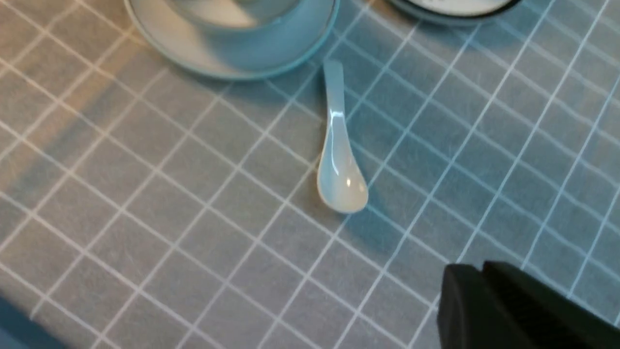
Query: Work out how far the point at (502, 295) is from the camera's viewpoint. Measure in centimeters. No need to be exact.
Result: That's 10 centimeters.
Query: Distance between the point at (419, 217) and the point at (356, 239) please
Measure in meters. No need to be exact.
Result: Best guess: 0.06 meters.
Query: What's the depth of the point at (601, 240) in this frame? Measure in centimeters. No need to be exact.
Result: The depth is 39 centimeters.
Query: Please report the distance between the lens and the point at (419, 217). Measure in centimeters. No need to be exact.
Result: It's 37 centimeters away.
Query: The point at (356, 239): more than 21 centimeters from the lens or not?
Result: Yes
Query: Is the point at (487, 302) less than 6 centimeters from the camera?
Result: No
